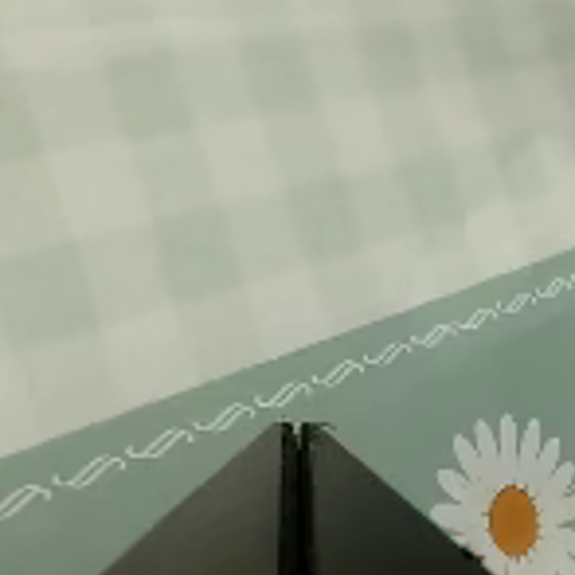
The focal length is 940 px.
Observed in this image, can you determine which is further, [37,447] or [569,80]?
[569,80]

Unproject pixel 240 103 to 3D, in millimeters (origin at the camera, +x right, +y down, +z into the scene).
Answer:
(-23, -92, 473)

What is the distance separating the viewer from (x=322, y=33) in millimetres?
510

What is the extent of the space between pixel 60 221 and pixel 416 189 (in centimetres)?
20.6

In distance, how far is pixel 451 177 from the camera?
541mm

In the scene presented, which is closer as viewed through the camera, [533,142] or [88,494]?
[88,494]

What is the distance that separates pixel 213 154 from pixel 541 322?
230mm

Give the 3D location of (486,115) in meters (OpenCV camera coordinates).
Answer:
(0.120, -0.104, 0.565)

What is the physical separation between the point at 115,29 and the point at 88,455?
0.197 metres

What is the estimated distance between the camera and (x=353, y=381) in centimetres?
47.9

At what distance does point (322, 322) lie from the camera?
18.73 inches

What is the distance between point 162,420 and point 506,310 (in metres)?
0.227

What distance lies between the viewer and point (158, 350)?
1.395ft

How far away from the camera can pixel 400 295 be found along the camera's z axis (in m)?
0.506

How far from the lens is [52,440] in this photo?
1.288ft

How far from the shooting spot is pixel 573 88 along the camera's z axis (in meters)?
0.613

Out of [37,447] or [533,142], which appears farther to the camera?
[533,142]

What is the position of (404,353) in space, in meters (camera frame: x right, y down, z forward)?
(0.063, 0.036, 0.500)

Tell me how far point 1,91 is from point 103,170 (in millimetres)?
54

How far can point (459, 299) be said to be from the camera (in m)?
0.528

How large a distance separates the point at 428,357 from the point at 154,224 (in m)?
0.169
